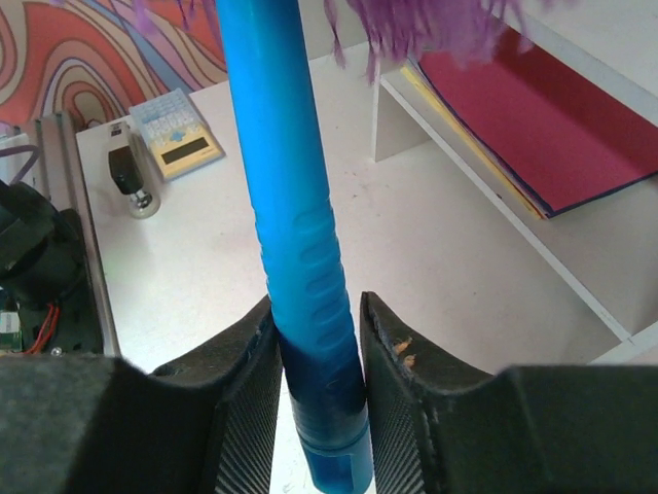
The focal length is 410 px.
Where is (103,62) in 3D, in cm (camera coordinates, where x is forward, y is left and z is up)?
(58.6, 32.7, 27.5)

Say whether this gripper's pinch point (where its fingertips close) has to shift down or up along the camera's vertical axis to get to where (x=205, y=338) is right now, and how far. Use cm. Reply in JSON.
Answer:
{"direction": "down", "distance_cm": 6.8}

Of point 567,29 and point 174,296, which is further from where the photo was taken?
point 174,296

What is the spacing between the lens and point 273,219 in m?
0.094

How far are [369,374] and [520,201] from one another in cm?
24.4

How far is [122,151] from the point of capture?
473 mm

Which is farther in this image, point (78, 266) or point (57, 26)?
point (57, 26)

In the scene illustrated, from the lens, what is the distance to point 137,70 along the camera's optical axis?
61.5cm

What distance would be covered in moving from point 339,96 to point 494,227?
0.294m

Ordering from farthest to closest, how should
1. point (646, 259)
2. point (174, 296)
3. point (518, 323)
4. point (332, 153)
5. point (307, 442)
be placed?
1. point (332, 153)
2. point (174, 296)
3. point (518, 323)
4. point (646, 259)
5. point (307, 442)

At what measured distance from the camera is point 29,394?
0.033 meters

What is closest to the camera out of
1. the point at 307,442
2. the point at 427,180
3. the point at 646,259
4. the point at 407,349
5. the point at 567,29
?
the point at 407,349

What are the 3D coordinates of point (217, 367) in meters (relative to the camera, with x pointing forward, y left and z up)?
(0.076, 0.021, -0.022)

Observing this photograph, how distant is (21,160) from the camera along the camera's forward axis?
1.820 ft

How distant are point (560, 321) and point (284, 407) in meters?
0.270

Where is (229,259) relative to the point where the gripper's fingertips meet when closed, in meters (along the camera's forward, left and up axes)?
(0.296, 0.106, 0.008)

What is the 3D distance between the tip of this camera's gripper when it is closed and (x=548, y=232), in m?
0.218

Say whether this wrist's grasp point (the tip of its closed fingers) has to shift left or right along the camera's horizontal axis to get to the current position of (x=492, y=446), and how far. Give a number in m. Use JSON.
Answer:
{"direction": "right", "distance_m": 0.018}

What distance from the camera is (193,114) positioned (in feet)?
1.847

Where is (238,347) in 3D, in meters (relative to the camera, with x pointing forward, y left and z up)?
(0.090, 0.020, -0.021)

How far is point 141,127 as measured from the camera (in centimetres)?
55.4

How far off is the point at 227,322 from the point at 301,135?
34.3 centimetres

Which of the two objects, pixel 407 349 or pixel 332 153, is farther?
pixel 332 153

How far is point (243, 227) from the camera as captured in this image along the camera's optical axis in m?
0.468

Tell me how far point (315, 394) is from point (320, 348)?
0.015m

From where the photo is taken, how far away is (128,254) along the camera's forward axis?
459 mm

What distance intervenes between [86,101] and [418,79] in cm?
51.3
